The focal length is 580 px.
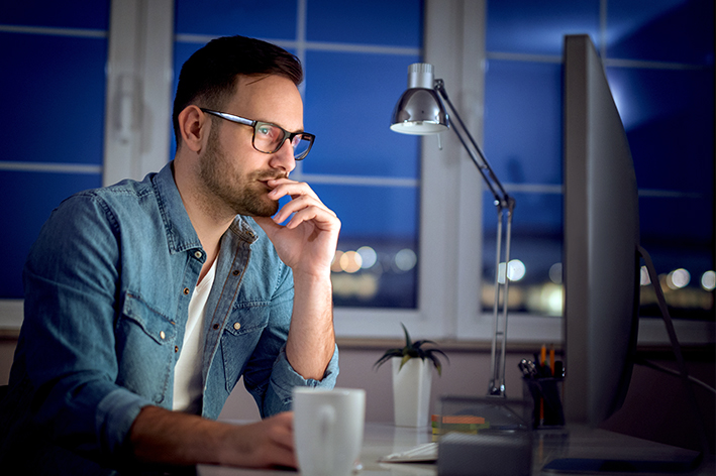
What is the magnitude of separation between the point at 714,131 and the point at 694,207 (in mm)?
318

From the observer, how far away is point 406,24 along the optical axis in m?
2.32

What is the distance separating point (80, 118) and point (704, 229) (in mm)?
2454

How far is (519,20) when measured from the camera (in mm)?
2354

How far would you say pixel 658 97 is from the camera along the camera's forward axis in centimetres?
237

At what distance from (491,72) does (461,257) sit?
0.76m

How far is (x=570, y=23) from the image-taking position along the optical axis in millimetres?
2381

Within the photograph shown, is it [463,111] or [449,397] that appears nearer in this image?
[449,397]

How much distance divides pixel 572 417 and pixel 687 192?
6.56 ft

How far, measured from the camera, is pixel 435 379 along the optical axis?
2.12 meters

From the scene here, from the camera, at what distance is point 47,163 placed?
2.16 meters

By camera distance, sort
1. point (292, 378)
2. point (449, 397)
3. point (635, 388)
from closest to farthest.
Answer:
point (449, 397), point (292, 378), point (635, 388)

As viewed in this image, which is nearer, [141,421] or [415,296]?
[141,421]

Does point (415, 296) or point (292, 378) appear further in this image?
point (415, 296)

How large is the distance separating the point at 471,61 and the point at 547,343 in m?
1.12

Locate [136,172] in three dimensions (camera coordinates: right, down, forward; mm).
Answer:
(-807, -238, 2131)

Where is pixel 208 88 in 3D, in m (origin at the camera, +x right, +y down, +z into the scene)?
(-0.34, -0.34, 1.31)

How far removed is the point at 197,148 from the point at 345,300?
1.07 metres

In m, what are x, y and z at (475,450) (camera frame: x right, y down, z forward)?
(0.14, 0.25, 0.68)

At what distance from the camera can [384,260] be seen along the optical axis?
226 centimetres

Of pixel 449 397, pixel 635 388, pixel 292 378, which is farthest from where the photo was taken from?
pixel 635 388

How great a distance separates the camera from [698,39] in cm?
238

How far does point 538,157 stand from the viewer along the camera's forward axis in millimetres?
2320
